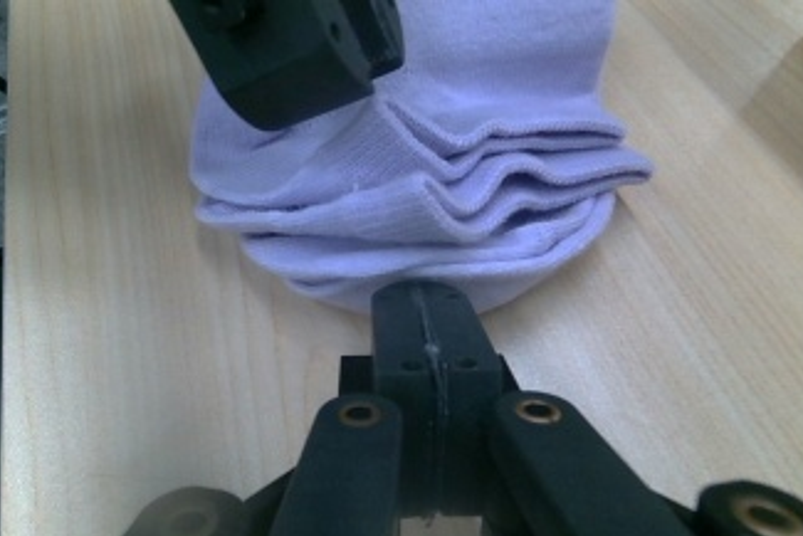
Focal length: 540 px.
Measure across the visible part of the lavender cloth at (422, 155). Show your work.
Actual size ≈ 9.7 cm
Endpoints: (193, 155), (638, 155)
Size in the image = 638 − 193 = 445 px
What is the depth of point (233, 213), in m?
0.115
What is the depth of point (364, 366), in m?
0.082
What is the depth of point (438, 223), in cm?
8.9
